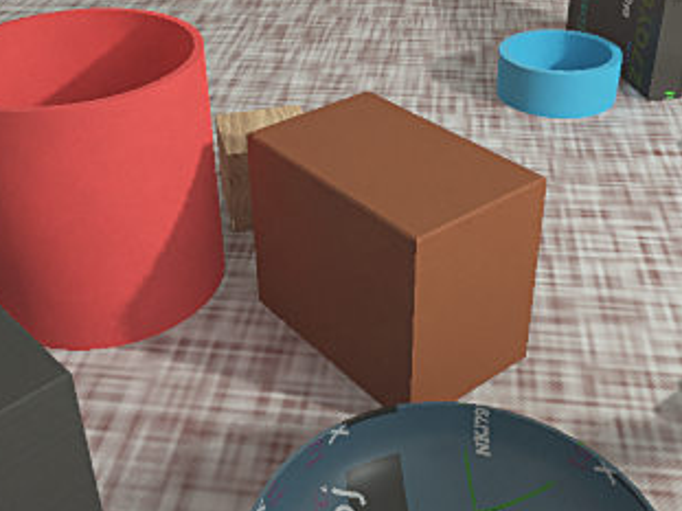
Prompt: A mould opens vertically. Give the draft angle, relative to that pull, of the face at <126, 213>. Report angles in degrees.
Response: Around 0 degrees.

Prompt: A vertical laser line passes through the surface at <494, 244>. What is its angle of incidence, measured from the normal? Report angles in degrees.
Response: Around 90 degrees.

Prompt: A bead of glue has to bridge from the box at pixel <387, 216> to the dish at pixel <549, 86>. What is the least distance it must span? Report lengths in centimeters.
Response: Around 14.3cm.

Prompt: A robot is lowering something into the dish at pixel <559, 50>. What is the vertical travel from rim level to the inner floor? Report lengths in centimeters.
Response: Around 2.1cm.

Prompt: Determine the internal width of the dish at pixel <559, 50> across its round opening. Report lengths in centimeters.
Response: Around 5.1cm.

